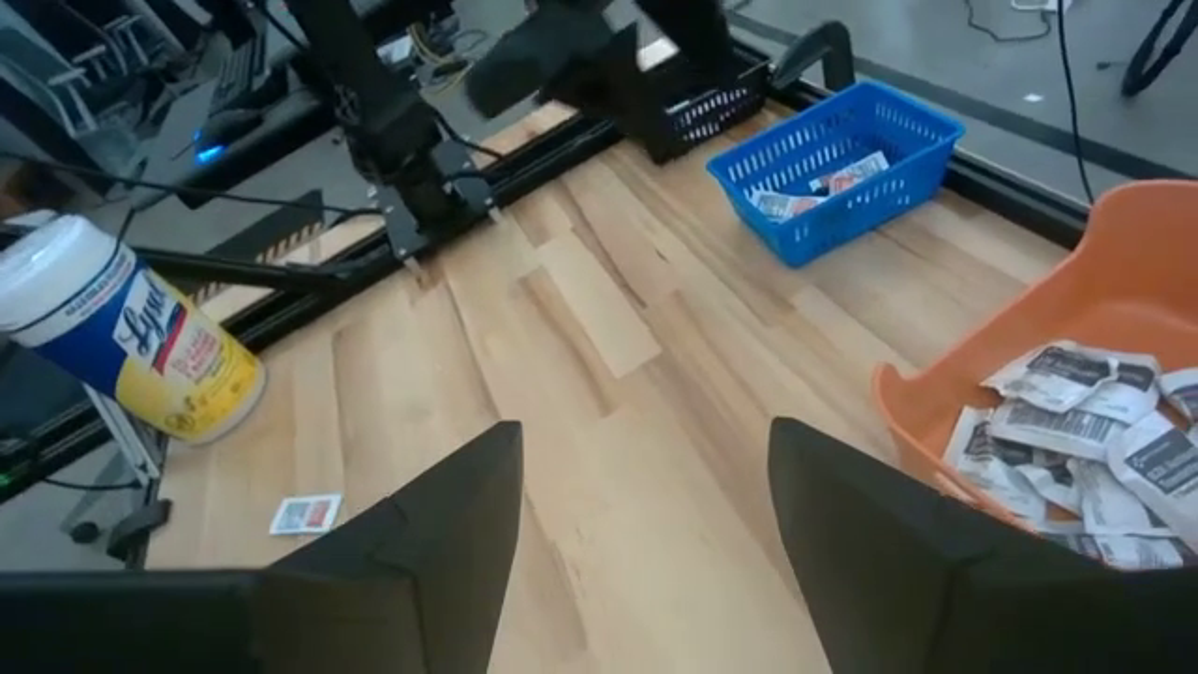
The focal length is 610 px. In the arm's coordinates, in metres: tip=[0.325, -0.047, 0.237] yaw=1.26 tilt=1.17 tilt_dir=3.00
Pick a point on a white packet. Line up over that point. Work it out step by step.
White packet: at (976, 455)
Going straight down, the gripper lands: below the picture
Error right in the picture ≈ 0.114 m
Error up in the picture ≈ 0.120 m
Picture right, in the arm's axes = (cos(yaw), sin(yaw)) = (cos(1.26), sin(1.26)) = (0.306, 0.952)
Picture up, in the arm's axes = (-sin(yaw), cos(yaw)) = (-0.952, 0.306)
Move = error right × picture right + error up × picture up = 0.114 × (0.306, 0.952) + 0.120 × (-0.952, 0.306) = (-0.079, 0.145) m
Goal = tip + move = (0.325, -0.047) + (-0.079, 0.145) = (0.246, 0.098) m
Distance to move = √((-0.079)² + 0.145²) = 0.165 m
Lined up before the move (within 0.02 m)? 0.165 ≥ 0.02, so no
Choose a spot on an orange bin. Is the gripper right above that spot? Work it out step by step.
Orange bin: at (1112, 300)
Going straight down, the gripper lands: below the picture
Error right in the picture ≈ 0.218 m
Error up in the picture ≈ 0.196 m
Picture right, in the arm's axes = (cos(yaw), sin(yaw)) = (cos(1.26), sin(1.26)) = (0.306, 0.952)
Picture up, in the arm's axes = (-sin(yaw), cos(yaw)) = (-0.952, 0.306)
Move = error right × picture right + error up × picture up = 0.218 × (0.306, 0.952) + 0.196 × (-0.952, 0.306) = (-0.120, 0.268) m
Goal = tip + move = (0.325, -0.047) + (-0.120, 0.268) = (0.205, 0.221) m
Distance to move = √((-0.120)² + 0.268²) = 0.294 m
Lined up (within 0.02 m)? 0.294 ≥ 0.02, so no
